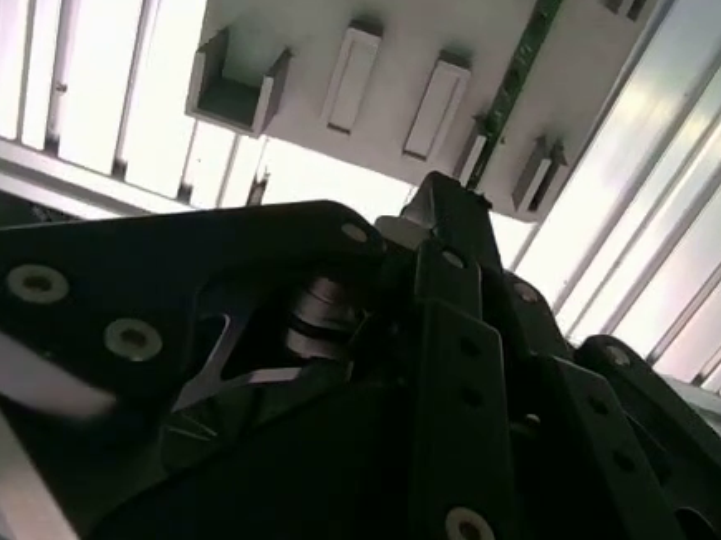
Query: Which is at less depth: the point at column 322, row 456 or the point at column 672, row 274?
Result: The point at column 322, row 456
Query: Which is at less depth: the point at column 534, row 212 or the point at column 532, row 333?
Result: The point at column 532, row 333
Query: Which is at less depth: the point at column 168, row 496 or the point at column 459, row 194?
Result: The point at column 168, row 496
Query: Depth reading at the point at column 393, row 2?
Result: 315 mm
